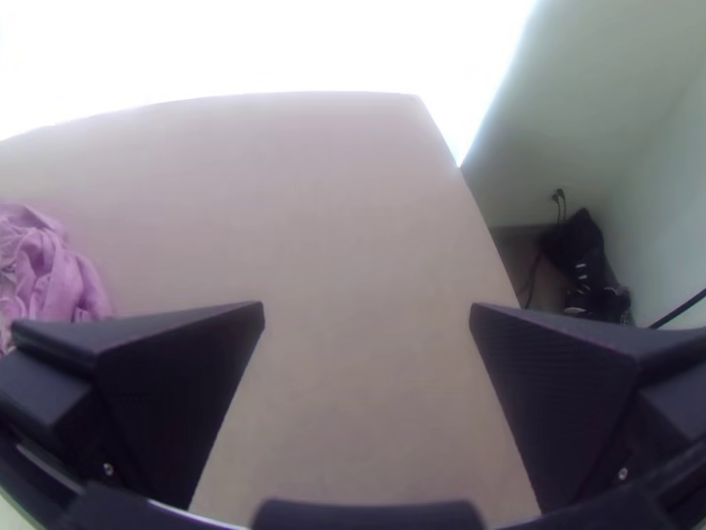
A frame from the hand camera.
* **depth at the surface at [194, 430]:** 6.9 cm
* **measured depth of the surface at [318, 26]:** 58.3 cm
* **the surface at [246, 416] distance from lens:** 27.0 cm
